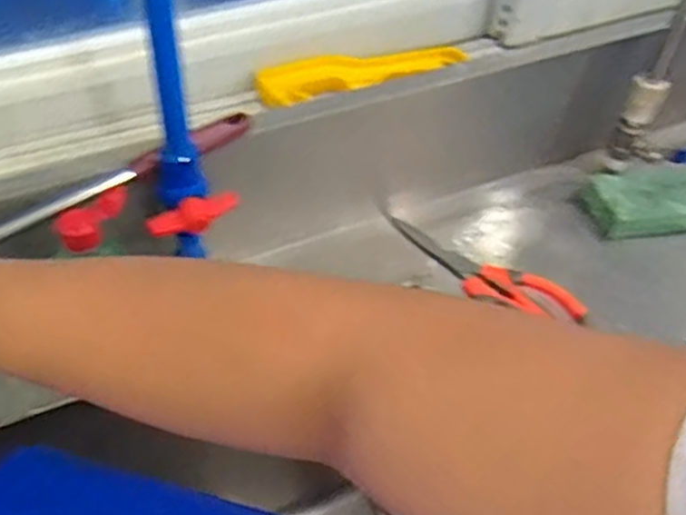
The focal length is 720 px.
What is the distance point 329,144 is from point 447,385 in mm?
494

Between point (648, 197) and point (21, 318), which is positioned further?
point (648, 197)

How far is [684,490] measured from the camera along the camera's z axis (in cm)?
19.6

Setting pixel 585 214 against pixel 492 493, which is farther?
pixel 585 214

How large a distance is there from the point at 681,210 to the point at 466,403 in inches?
22.98

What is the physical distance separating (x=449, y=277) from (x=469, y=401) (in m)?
0.445

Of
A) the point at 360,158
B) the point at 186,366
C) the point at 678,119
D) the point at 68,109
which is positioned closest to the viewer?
the point at 186,366

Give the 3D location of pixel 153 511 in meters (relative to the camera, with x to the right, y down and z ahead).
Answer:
(-0.107, 0.142, 0.400)

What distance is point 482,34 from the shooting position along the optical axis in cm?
74.5

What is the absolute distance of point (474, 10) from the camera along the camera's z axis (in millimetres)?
728

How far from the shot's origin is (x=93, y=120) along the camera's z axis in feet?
1.973

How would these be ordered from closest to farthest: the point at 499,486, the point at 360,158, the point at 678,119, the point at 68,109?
the point at 499,486 < the point at 68,109 < the point at 360,158 < the point at 678,119

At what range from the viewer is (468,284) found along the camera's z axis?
0.684 meters

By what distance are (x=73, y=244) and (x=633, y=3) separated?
2.049 ft

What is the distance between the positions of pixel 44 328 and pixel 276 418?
0.386 feet

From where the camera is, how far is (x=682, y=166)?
0.759 metres

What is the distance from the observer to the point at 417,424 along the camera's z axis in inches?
10.08

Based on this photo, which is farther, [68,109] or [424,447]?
[68,109]

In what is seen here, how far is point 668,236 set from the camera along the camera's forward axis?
0.747 meters

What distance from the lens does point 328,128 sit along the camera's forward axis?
715 millimetres

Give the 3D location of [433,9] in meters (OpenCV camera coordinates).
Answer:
(0.086, -0.241, 0.708)

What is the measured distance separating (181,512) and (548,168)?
1.824ft

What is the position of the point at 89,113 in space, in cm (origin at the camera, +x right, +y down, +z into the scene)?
(-21.8, -12.3, 59.9)
